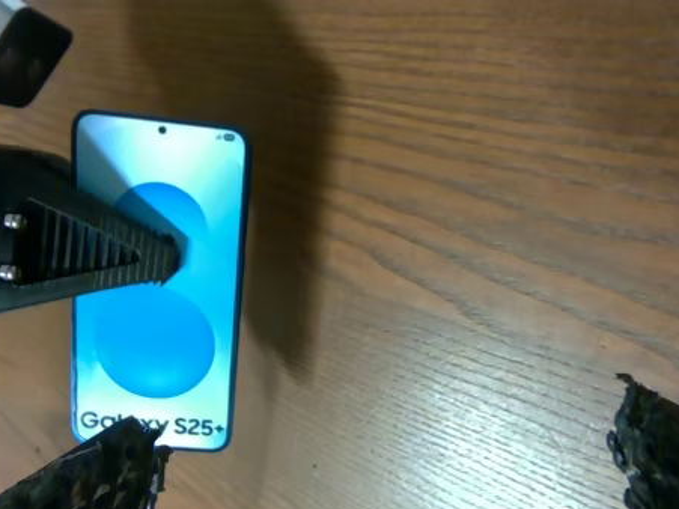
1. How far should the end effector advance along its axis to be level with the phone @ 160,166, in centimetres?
13.6
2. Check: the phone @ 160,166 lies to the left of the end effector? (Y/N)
Y.
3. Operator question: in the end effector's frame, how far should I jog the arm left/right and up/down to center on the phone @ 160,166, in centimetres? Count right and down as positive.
-8.8, -2.4
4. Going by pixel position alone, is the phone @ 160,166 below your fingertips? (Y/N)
N.
